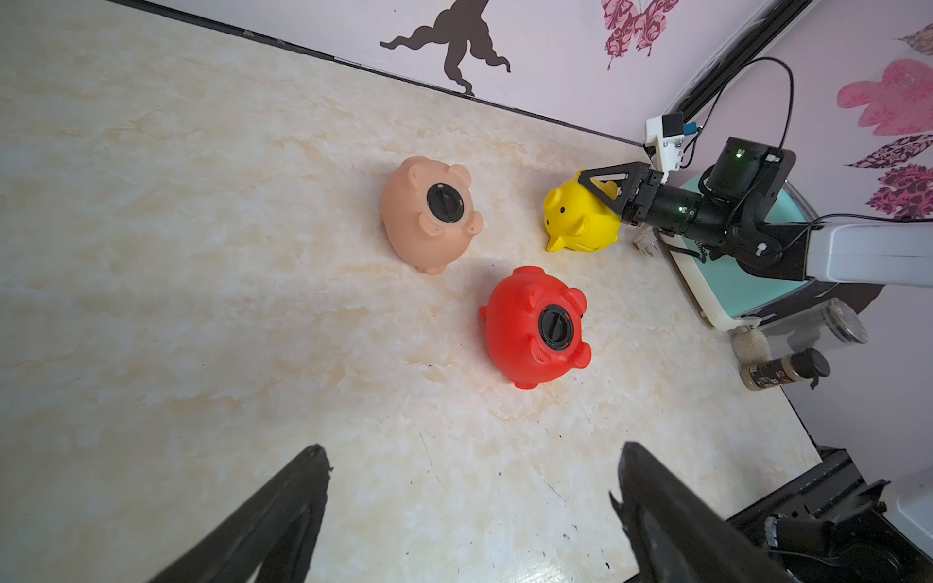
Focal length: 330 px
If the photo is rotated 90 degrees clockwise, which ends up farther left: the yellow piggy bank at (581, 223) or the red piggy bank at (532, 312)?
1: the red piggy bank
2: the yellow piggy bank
1
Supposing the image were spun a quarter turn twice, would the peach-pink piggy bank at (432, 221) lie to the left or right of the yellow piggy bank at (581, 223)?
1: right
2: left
1
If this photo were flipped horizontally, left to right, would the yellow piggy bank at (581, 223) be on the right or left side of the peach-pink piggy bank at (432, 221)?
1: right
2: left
2
